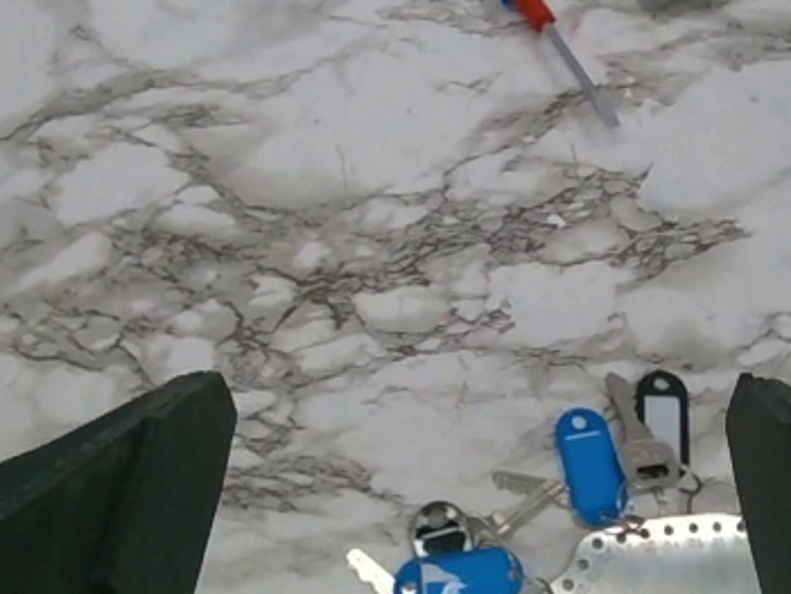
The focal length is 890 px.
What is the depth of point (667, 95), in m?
0.452
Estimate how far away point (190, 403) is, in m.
0.133
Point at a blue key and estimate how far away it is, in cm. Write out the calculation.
Pixel: (468, 581)
Endpoints: (397, 590), (522, 574)
Size in the image = √((522 - 397)² + (590 - 574)²) = 126 px
Real size ≈ 4.7 cm
Distance = focal length × real size / size in the image = 890 × 4.7 / 126 = 33.2 cm
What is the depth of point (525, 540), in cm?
34.4
